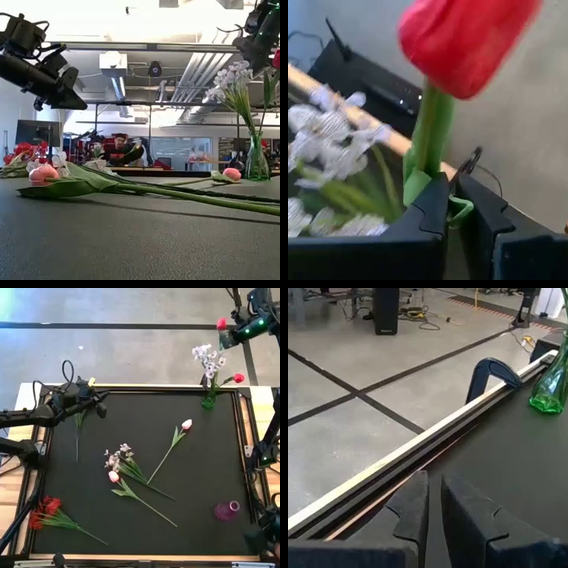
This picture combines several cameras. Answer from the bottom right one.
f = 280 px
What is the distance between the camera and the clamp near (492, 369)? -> 552 millimetres.
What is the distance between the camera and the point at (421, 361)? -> 2769 millimetres.
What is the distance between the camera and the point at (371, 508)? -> 297 millimetres.
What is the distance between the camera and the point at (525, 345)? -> 3473 millimetres.
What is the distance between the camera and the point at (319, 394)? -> 2071 millimetres.
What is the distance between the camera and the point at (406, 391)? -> 2256 millimetres.
